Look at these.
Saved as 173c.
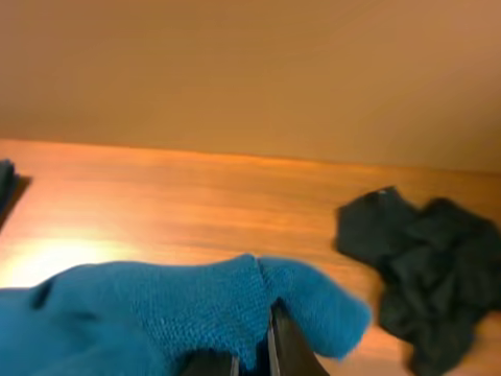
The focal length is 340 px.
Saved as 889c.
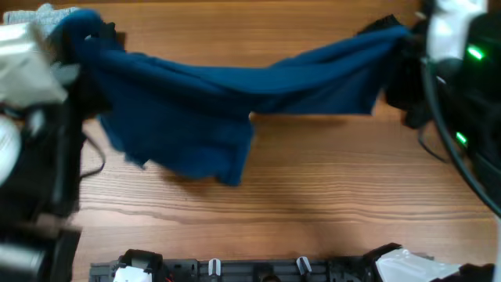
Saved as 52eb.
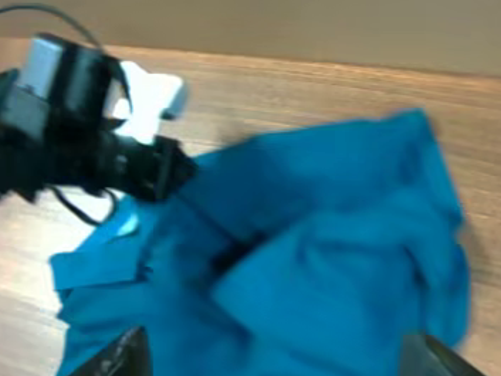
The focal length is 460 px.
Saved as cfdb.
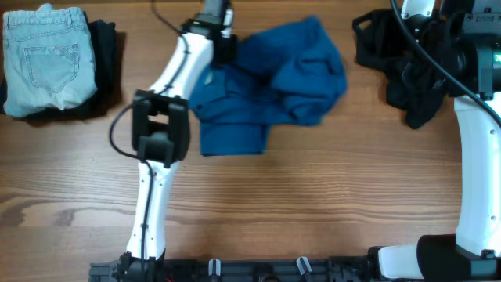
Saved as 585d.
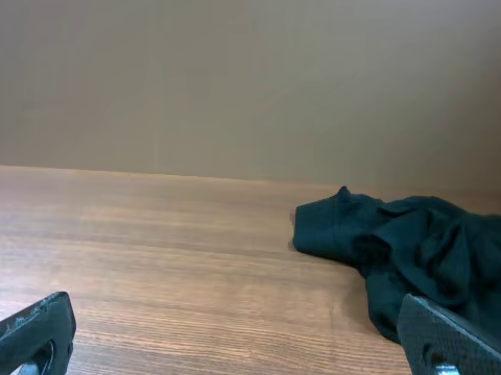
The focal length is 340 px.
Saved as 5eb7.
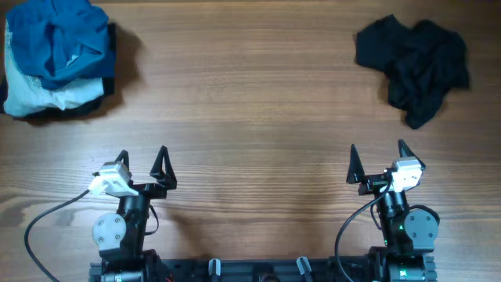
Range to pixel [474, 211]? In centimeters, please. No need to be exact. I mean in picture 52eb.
Around 45 centimeters.

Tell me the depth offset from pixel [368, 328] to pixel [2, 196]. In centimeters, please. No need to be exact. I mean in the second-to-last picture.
Approximately 22 centimeters.

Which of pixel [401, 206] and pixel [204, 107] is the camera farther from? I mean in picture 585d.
I think pixel [204, 107].

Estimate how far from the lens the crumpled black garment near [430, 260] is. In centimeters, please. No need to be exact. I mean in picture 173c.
It's about 54 centimeters away.

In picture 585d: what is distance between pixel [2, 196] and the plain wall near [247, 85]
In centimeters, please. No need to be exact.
The distance is about 45 centimeters.

